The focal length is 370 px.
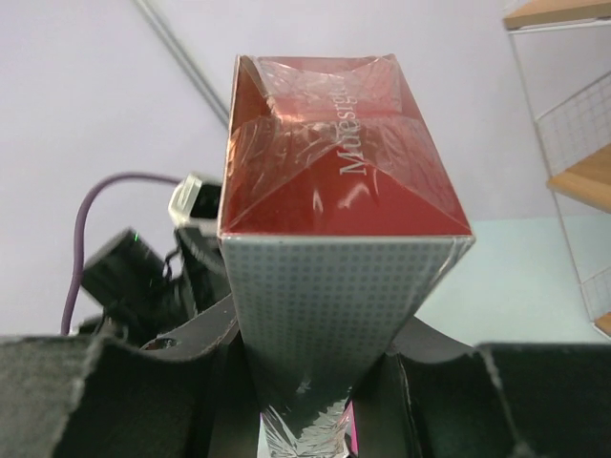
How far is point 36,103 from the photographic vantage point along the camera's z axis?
0.726 meters

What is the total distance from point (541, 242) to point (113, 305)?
66.3 centimetres

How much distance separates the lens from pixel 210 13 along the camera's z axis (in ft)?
2.598

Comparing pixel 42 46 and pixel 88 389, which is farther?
pixel 42 46

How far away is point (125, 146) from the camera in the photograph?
832 mm

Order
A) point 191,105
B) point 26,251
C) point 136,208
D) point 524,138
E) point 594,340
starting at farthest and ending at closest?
point 191,105 > point 136,208 > point 26,251 > point 524,138 > point 594,340

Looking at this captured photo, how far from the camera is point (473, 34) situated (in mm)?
542

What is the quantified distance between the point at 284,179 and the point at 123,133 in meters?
0.897

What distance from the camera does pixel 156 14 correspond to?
34.07 inches

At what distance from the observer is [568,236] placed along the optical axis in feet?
2.041

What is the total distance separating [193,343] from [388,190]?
0.159 feet

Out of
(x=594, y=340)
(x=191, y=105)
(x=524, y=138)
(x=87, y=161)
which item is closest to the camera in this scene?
(x=594, y=340)

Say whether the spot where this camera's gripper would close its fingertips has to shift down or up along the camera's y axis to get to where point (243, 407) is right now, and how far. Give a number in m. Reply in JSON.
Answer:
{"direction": "down", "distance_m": 0.026}

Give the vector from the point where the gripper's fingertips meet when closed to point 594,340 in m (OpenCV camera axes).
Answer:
(0.370, 0.124, 0.328)

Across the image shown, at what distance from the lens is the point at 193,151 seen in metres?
0.935

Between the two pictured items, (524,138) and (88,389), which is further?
(524,138)

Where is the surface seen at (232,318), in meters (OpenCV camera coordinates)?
(-0.019, 0.021, 0.092)

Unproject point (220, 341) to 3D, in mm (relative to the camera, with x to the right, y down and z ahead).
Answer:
(-18, 23, 77)

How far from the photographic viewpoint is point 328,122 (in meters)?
0.072

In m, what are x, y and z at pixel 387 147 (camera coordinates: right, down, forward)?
(0.014, -0.015, 0.068)

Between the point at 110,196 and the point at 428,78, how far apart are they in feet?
2.248

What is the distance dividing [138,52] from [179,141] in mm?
217

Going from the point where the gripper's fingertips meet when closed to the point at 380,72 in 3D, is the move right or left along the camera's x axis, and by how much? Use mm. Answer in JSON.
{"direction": "right", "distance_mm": 18}

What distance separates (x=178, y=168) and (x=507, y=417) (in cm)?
95.4

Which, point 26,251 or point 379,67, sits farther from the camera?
point 26,251

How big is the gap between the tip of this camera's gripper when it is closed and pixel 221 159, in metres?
0.892

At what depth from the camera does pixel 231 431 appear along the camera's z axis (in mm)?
77
